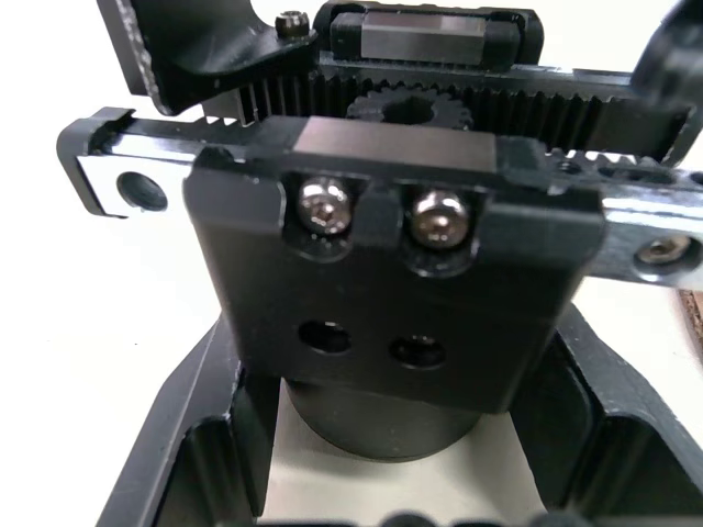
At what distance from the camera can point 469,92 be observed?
63 millimetres

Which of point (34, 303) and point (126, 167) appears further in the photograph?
point (34, 303)

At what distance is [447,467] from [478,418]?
1.2 centimetres

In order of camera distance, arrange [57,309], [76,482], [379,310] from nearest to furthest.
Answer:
[379,310] → [76,482] → [57,309]

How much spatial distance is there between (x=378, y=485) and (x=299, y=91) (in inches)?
2.91

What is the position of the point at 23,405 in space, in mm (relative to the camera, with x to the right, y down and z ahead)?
(-73, 32, 95)

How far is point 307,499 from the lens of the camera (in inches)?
3.29

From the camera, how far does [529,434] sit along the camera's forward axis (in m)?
0.07

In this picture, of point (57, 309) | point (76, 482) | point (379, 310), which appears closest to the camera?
point (379, 310)

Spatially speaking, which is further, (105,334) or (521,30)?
(105,334)

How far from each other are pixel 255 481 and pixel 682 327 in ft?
0.35

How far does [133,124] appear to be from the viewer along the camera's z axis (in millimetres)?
61

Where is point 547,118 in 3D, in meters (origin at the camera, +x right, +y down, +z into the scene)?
(0.028, -0.021, 0.062)

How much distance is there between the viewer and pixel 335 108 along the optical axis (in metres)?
0.07

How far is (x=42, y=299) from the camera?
0.12 metres

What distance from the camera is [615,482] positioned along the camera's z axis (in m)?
0.06

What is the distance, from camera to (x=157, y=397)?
0.206ft

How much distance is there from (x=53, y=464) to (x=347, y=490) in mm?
60

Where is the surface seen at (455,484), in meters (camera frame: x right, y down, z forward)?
(0.020, 0.044, 0.085)

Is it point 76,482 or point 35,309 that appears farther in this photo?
point 35,309

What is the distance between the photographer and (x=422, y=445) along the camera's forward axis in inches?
3.05

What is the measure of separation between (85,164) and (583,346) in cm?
7.6

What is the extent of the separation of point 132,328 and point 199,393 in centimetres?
5.8
